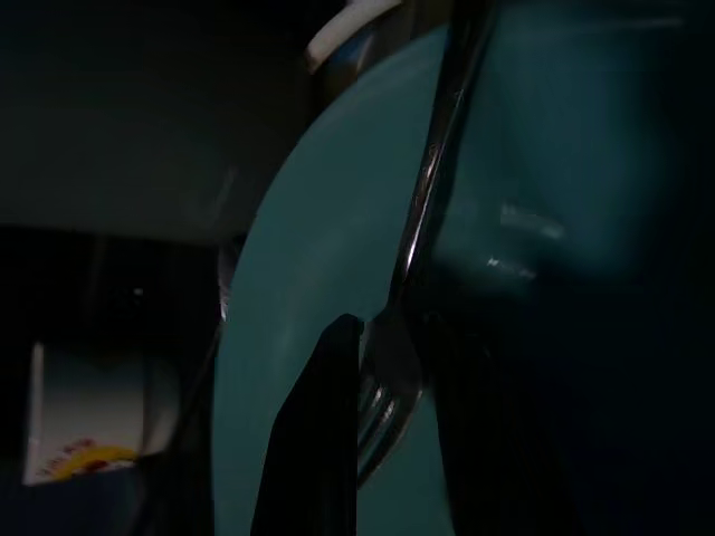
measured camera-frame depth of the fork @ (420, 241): 114 mm
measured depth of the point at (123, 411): 257 mm
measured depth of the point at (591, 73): 82 mm
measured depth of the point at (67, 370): 248 mm
